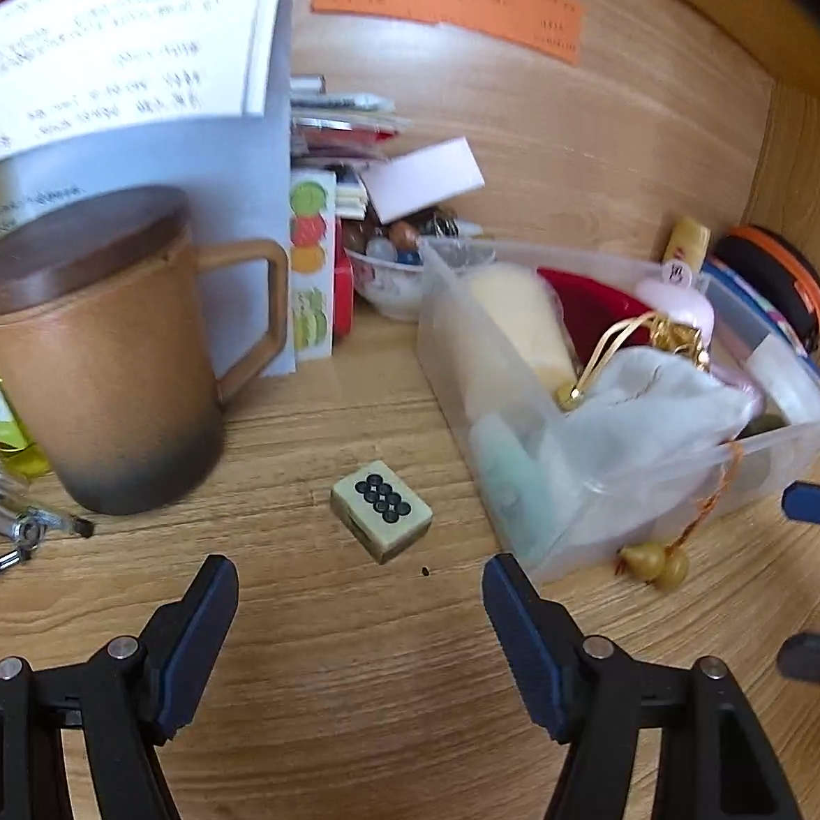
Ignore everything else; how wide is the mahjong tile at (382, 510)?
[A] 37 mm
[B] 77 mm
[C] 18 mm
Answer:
[A]
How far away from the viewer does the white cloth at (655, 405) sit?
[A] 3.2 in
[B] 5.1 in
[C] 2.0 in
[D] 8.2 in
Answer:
[B]
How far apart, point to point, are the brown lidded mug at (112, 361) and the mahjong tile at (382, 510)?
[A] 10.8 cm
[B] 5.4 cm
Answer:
[A]
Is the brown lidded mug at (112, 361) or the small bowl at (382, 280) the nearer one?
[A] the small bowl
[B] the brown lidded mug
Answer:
[B]
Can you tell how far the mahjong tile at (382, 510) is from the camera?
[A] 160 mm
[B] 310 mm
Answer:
[A]
